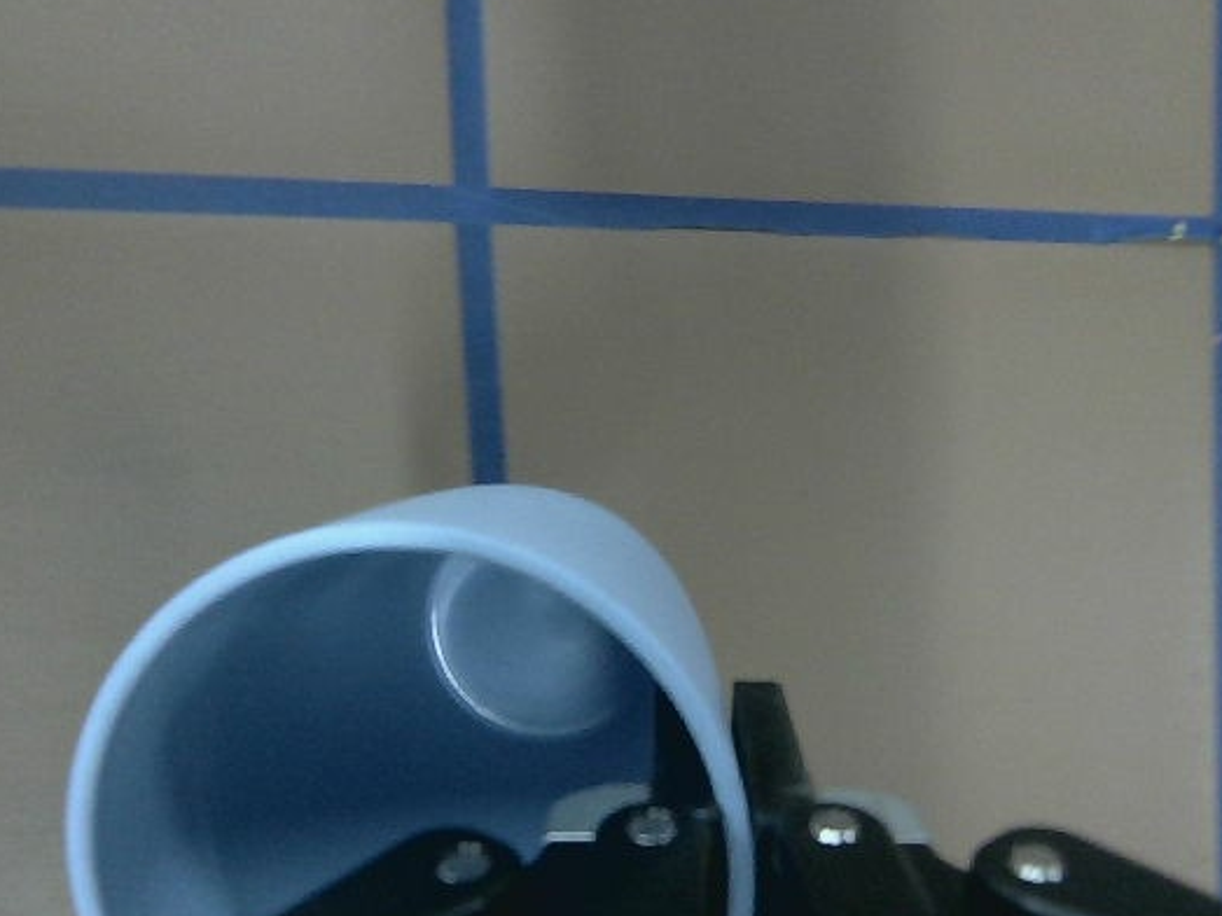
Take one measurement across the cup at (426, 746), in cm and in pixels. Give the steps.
Real span ≈ 8.4 cm
Edges: (81, 741), (733, 751)
Span in pixels = √((733 - 81)² + (751 - 741)²) = 652 px
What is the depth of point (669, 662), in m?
0.133
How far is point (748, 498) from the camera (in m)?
0.324
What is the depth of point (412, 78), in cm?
29.4
